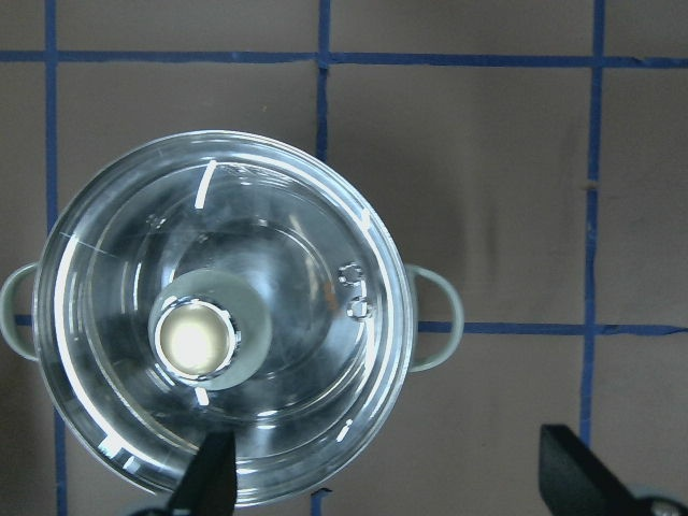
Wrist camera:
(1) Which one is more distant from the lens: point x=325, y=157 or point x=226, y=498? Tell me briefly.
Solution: point x=325, y=157
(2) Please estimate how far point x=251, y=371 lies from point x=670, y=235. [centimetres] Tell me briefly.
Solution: Just about 38.7cm.
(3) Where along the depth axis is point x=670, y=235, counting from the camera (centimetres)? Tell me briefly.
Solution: Estimated at 44.5cm.
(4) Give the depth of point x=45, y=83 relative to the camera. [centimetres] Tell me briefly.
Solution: Somewhere near 44.5cm.
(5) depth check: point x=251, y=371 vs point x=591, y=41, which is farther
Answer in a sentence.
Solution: It's point x=591, y=41.
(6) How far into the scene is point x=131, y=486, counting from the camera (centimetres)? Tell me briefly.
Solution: Estimated at 46.4cm.
